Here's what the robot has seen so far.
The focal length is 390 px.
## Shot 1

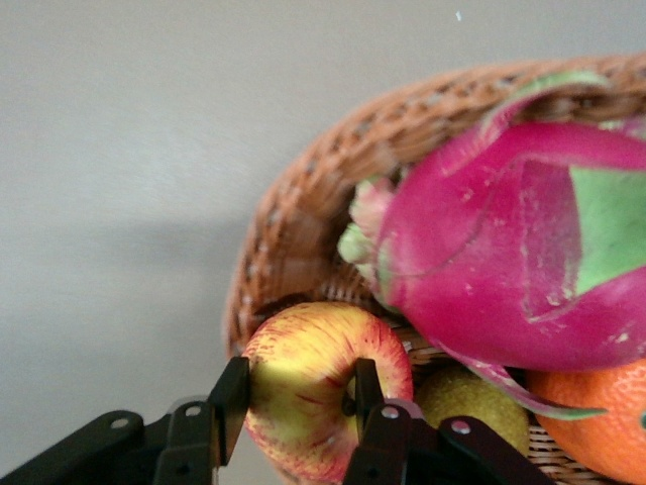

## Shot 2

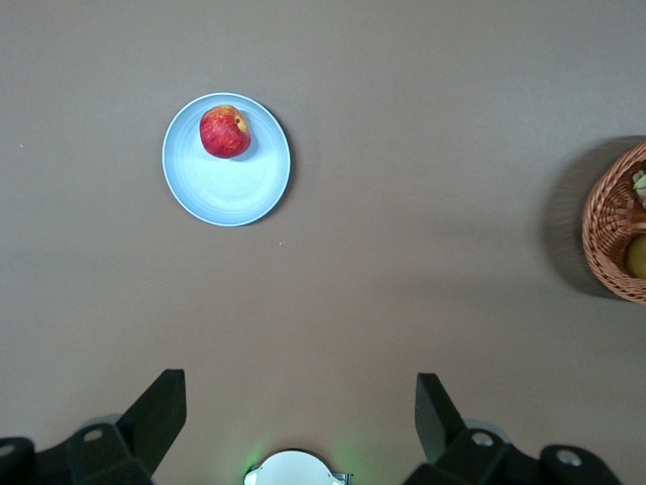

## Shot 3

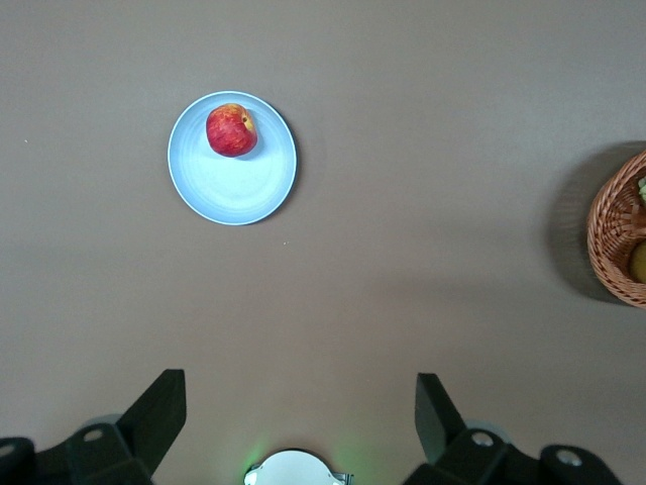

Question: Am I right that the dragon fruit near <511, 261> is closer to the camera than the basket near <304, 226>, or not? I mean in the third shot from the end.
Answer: yes

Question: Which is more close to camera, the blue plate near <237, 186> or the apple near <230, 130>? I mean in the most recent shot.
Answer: the apple

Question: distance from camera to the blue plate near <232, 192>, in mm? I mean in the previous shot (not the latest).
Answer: approximately 621 mm

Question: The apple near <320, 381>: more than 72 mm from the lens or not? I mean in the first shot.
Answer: yes

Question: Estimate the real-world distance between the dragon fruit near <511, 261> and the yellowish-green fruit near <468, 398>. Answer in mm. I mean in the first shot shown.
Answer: approximately 92 mm

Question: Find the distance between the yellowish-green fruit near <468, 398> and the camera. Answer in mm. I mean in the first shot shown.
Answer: approximately 183 mm

